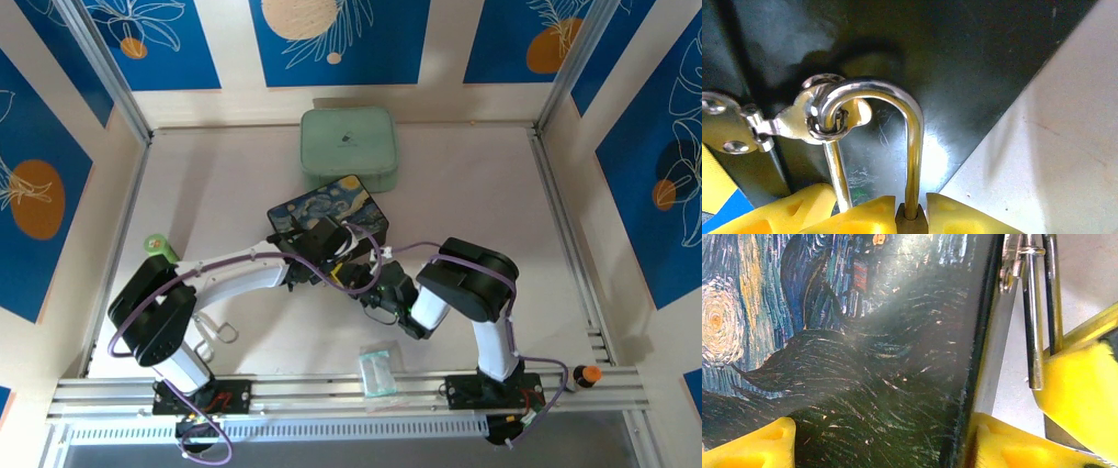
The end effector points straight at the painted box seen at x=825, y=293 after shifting 1.6cm to the left and 4.5cm up.
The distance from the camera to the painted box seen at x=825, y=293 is 7.8cm.
